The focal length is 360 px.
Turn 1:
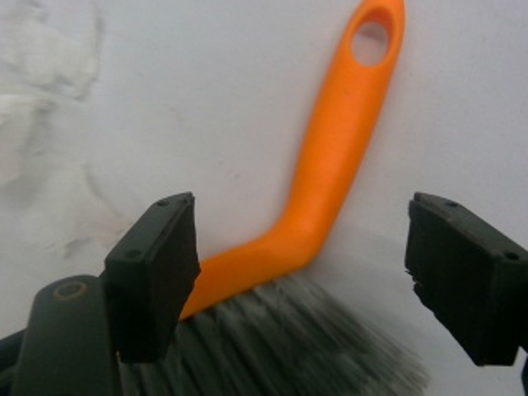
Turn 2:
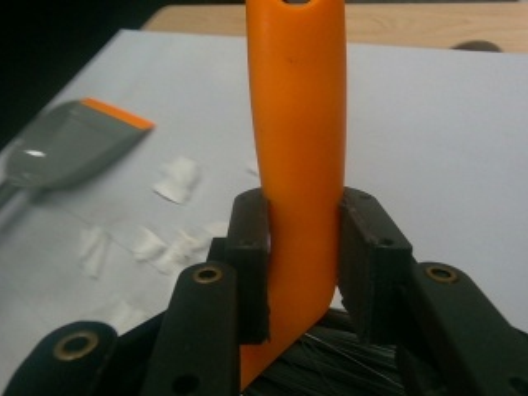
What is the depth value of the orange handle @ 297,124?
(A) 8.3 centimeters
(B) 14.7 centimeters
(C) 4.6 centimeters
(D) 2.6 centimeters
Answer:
(A)
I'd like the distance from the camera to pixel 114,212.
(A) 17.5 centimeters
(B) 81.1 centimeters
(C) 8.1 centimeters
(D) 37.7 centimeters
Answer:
(D)
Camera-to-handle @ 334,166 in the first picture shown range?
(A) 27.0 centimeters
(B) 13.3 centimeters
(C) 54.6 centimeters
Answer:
(B)
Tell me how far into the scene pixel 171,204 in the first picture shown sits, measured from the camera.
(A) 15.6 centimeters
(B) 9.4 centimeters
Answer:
(B)
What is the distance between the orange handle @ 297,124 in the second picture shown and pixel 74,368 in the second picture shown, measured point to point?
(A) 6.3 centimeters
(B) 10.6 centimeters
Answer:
(A)
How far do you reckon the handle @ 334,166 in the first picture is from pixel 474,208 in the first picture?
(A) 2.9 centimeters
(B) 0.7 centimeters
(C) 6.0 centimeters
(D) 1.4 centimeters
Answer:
(C)
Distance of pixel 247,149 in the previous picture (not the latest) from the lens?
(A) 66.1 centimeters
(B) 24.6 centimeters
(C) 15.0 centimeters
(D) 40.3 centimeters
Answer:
(C)
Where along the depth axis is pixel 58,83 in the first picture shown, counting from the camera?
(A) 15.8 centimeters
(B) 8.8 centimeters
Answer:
(A)
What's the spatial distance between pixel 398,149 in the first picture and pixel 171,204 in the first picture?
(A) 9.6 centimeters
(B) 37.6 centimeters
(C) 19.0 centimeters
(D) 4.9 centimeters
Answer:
(A)
